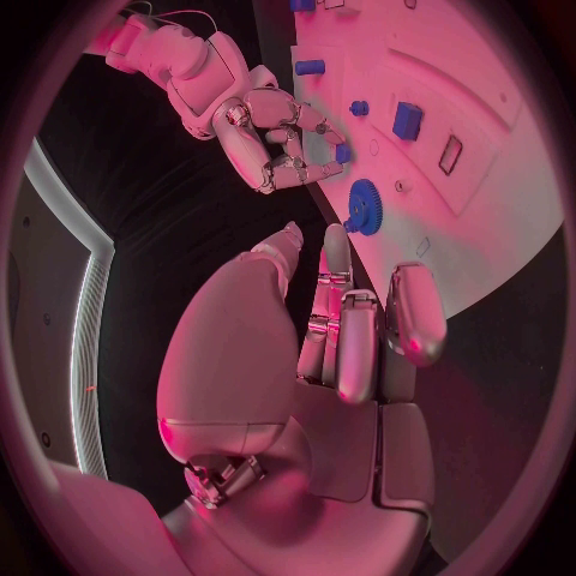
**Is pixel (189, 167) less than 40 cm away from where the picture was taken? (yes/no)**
no

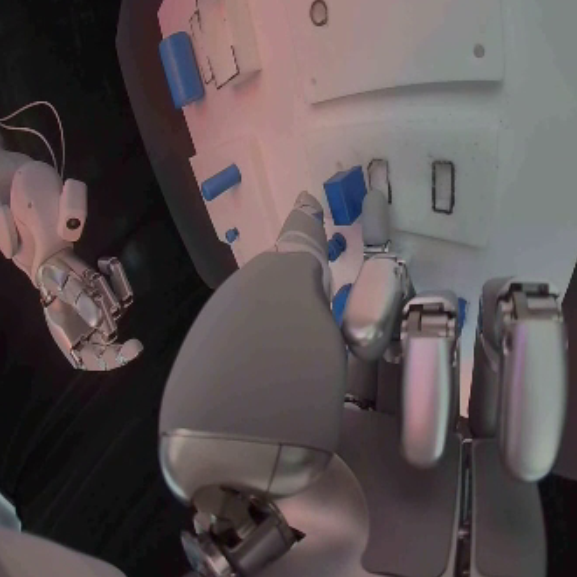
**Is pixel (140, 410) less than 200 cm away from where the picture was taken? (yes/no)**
yes

